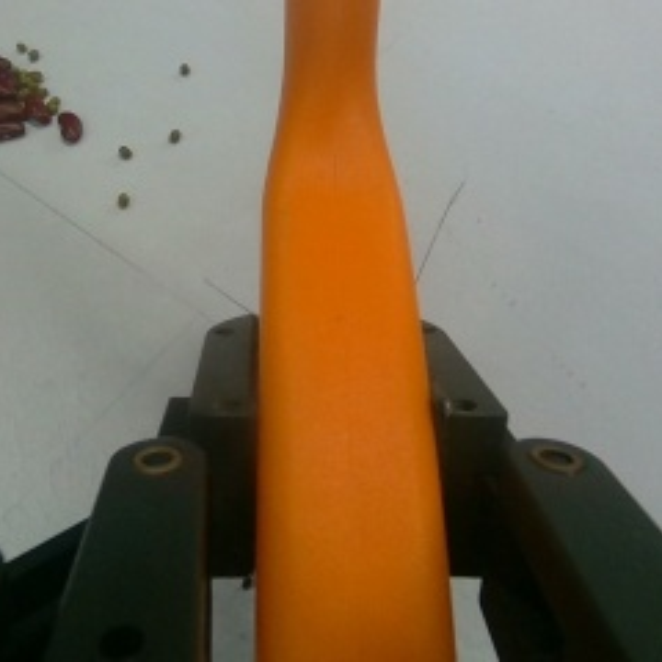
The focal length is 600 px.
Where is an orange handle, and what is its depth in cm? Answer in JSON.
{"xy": [351, 547], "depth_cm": 6.9}
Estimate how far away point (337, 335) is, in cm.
8.4
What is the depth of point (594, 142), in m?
0.25
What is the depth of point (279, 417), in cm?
7.8
